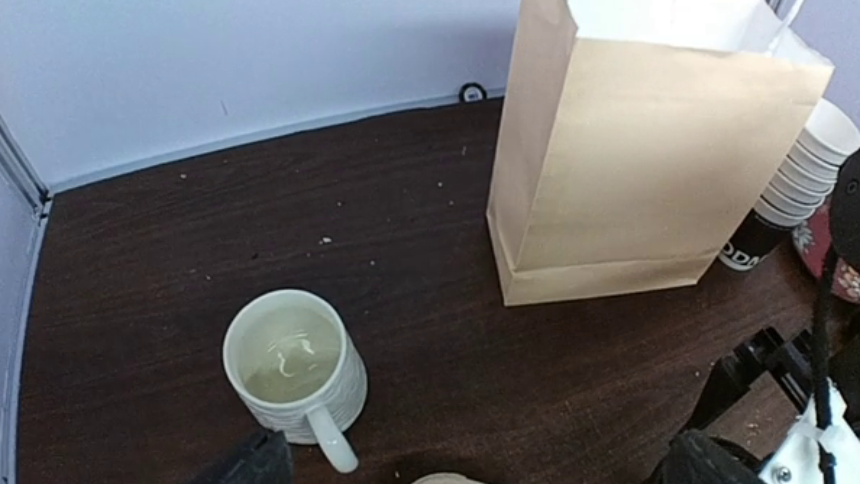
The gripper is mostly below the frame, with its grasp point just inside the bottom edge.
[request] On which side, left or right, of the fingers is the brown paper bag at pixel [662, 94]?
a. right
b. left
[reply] a
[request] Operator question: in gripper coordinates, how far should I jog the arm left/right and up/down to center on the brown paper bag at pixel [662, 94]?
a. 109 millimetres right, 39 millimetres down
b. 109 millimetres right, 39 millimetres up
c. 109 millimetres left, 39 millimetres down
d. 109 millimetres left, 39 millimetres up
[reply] b
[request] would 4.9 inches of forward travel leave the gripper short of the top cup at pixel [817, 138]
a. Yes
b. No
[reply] a
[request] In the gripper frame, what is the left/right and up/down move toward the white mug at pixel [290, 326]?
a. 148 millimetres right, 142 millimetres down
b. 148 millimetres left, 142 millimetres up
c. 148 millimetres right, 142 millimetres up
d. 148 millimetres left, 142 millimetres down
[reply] d
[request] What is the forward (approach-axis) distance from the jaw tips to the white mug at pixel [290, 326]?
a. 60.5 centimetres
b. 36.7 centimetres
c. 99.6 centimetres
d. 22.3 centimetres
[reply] d
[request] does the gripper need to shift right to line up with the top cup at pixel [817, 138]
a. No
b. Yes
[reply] b
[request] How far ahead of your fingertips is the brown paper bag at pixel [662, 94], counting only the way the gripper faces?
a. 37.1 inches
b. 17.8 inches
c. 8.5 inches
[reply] c
